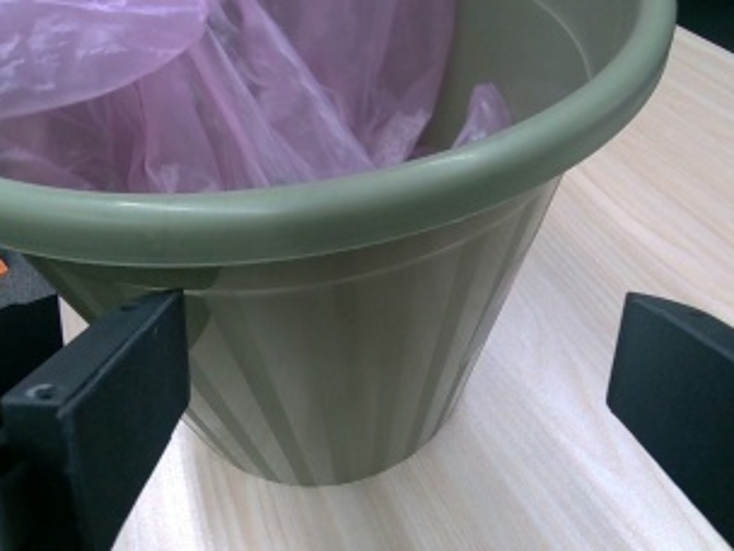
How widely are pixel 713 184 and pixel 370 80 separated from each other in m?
0.286

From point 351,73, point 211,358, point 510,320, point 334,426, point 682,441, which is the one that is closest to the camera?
point 682,441

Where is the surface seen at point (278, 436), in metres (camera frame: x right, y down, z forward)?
(-0.033, 0.060, 0.195)

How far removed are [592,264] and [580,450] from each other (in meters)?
0.126

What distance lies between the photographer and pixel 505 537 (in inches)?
9.26

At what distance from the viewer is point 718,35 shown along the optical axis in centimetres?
146.7

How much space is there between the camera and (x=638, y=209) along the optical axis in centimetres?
36.8

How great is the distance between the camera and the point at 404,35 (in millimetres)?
235

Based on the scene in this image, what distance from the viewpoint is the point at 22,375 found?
39.1 cm

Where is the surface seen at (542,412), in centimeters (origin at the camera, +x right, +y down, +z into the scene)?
(9.0, 7.0, 27.3)

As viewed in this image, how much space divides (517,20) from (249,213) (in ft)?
0.584

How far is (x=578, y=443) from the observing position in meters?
0.262

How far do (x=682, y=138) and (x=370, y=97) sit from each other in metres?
0.301

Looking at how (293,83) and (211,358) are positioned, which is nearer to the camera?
(211,358)

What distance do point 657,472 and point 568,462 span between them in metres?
0.041

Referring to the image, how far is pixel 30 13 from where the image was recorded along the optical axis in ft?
0.419

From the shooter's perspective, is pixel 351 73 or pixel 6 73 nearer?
pixel 6 73

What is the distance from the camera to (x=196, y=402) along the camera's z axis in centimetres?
18.1

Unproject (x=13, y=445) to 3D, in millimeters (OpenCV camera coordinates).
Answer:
(-42, 20, 60)

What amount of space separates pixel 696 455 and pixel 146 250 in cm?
9.1

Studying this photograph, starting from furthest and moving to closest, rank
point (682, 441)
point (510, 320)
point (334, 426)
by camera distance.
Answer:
1. point (510, 320)
2. point (334, 426)
3. point (682, 441)

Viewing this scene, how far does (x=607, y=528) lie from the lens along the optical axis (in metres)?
0.238

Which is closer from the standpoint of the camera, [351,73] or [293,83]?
[293,83]
